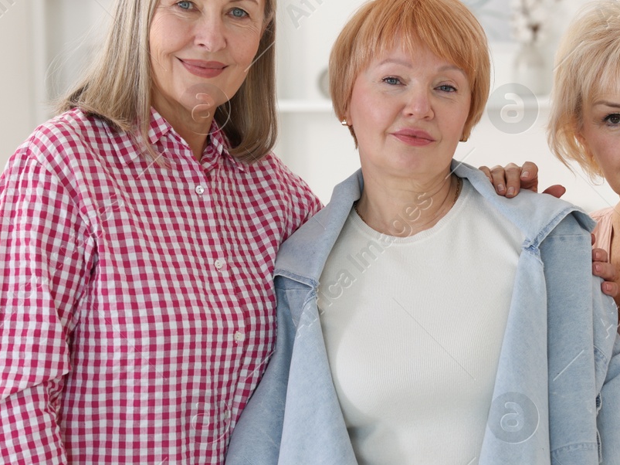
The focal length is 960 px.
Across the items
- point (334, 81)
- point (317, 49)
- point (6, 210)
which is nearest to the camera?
point (6, 210)

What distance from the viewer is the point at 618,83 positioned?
5.06 feet

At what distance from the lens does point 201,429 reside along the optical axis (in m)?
1.40

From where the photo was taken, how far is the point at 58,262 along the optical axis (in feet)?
4.27

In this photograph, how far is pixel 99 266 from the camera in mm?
1337

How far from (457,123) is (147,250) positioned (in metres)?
0.51

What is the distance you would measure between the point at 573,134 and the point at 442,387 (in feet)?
1.85

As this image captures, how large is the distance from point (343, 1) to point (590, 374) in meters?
3.06

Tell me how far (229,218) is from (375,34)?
37 centimetres

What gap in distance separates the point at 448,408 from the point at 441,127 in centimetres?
42

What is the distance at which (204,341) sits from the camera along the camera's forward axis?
1379 mm

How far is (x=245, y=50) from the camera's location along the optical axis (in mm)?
1523

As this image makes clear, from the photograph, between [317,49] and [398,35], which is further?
[317,49]

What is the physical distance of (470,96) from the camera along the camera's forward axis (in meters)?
1.51

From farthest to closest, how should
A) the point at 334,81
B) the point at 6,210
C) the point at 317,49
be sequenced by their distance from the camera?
the point at 317,49 → the point at 334,81 → the point at 6,210

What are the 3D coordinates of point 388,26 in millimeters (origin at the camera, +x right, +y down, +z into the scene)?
(120, -313, 1462)

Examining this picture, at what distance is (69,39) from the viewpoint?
4353mm

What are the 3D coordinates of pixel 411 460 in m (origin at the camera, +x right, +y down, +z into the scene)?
(0.15, 0.33, 1.37)

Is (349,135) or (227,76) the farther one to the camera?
(349,135)

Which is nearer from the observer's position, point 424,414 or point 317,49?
point 424,414

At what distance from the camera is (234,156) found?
5.28 feet

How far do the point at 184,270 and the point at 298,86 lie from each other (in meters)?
2.96

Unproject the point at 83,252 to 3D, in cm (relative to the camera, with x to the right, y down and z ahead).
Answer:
(-31, 3, 133)
